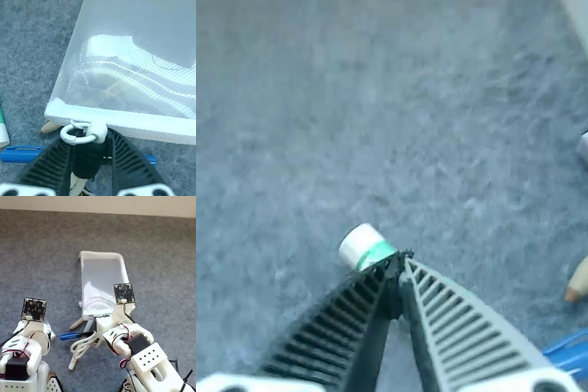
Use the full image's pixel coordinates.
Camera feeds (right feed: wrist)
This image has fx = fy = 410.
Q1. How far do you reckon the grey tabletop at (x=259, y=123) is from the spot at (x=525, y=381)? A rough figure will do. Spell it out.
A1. twenty centimetres

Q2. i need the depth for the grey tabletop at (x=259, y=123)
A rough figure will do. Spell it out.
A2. twenty-four centimetres

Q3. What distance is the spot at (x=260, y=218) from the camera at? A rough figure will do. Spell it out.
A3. twenty-two centimetres

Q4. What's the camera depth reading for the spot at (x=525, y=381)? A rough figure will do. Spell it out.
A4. seven centimetres

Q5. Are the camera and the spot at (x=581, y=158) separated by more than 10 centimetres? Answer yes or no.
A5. yes

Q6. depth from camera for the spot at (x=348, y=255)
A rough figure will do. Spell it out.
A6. twenty centimetres

